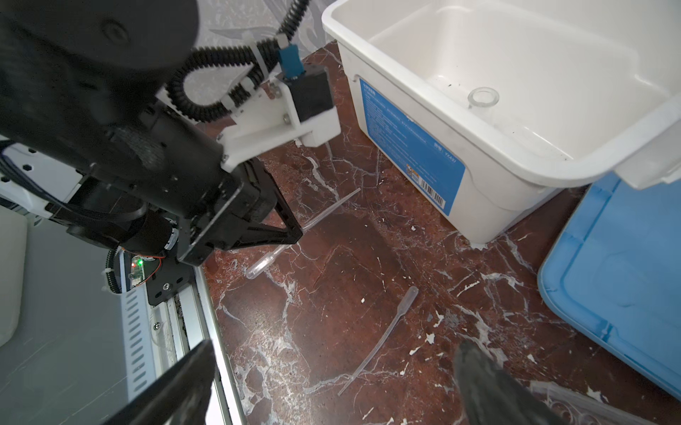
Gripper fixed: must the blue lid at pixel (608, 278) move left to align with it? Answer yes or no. Yes.
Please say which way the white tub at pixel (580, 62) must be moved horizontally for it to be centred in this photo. Left.
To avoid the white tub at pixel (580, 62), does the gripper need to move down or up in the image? Down.
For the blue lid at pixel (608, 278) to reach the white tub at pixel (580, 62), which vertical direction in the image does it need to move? Up.
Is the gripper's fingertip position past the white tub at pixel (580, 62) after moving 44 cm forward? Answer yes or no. Yes.
